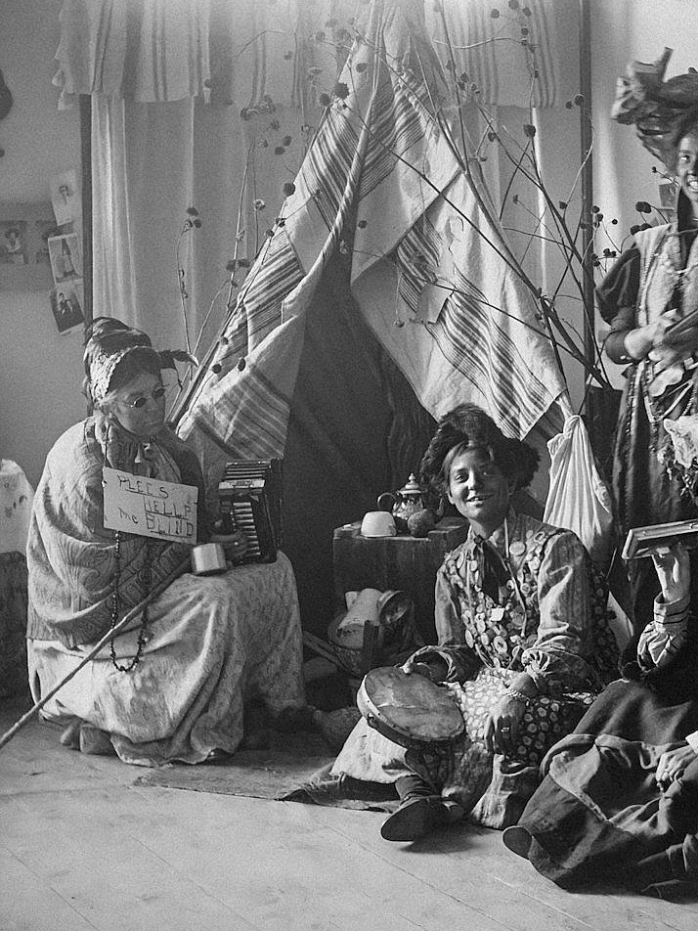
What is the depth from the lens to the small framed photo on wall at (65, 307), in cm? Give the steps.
Edge pixels: (62, 282), (70, 332)
Physical size parallel to the image plane ≈ 13.6 cm
Apparent size = sqrt((70 - 62)^2 + (332 - 282)^2) = 51 px
Focal length ≈ 1440 px
Distance = focal length * physical size / apparent size = 1440 * 13.6 / 51 = 384.0 cm
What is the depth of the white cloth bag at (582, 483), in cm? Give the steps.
Edge pixels: (573, 414), (604, 570)
Physical size parallel to the image plane ≈ 36.3 cm
Apparent size = sqrt((604 - 573)^2 + (570 - 414)^2) = 159 px
Distance = focal length * physical size / apparent size = 1440 * 36.3 / 159 = 328.8 cm
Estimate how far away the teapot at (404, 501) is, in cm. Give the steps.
Edge pixels: (394, 491), (427, 534)
Physical size parallel to the image plane ≈ 13.4 cm
Apparent size = sqrt((427 - 394)^2 + (534 - 491)^2) = 54 px
Distance = focal length * physical size / apparent size = 1440 * 13.4 / 54 = 357.3 cm
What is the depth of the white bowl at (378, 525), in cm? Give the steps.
Edge pixels: (360, 526), (396, 526)
Physical size parallel to the image plane ≈ 8.9 cm
Apparent size = 396 - 360 = 36 px
Distance = focal length * physical size / apparent size = 1440 * 8.9 / 36 = 356.0 cm
